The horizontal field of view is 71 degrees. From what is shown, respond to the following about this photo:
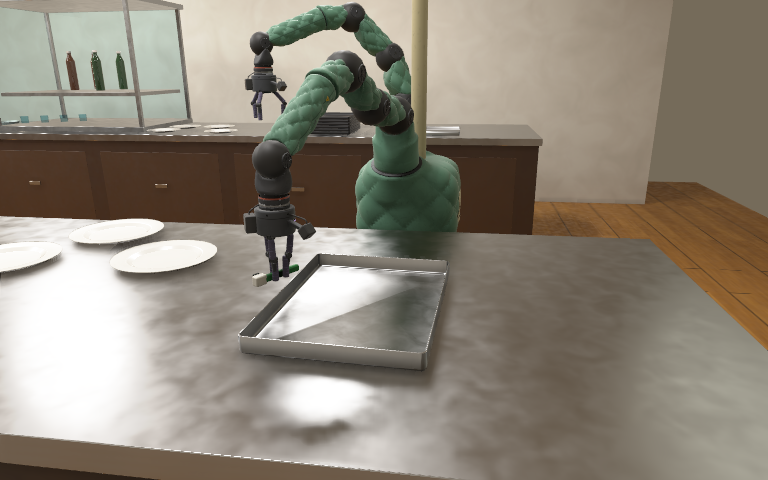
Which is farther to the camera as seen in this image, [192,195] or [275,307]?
[192,195]

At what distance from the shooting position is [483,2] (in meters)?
5.412

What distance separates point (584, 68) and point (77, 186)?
4.834 meters

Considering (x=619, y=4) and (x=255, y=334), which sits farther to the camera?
(x=619, y=4)

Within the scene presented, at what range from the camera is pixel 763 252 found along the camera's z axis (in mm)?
4242

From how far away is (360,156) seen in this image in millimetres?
4027

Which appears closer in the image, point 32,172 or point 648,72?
point 32,172

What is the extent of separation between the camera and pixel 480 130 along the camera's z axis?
170.47 inches

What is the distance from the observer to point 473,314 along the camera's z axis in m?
1.085

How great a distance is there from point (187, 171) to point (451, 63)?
2935 millimetres

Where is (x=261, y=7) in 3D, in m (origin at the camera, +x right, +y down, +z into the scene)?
(-1.301, -2.470, 5.742)

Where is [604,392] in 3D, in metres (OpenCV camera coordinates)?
(0.335, 0.232, 0.821)

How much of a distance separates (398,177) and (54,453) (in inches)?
46.34

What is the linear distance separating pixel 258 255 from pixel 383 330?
55.6cm

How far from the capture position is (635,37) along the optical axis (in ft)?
17.405

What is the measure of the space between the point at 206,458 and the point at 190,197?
12.851 feet

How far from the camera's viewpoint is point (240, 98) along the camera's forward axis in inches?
238.94

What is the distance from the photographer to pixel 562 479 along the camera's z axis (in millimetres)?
648

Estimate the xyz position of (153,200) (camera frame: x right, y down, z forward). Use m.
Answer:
(-1.871, -0.321, 4.388)

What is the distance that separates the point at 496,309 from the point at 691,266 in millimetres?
3493

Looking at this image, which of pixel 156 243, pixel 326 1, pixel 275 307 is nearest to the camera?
pixel 275 307

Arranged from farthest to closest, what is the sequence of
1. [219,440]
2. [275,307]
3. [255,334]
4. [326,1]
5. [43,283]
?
1. [326,1]
2. [43,283]
3. [275,307]
4. [255,334]
5. [219,440]

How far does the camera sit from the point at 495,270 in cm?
132.1
